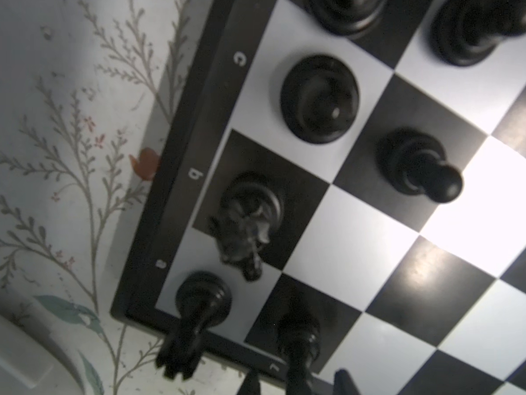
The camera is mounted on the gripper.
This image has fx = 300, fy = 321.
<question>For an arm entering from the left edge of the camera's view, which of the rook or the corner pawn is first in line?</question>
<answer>the rook</answer>
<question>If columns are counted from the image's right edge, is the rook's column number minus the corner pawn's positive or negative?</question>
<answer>positive</answer>
